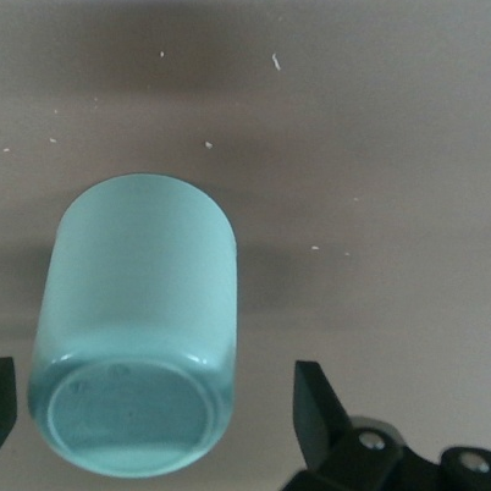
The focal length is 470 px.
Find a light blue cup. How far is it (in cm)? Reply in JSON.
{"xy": [132, 387], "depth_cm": 12.0}
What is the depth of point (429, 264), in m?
0.207
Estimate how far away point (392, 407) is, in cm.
24.5
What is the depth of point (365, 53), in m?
0.168
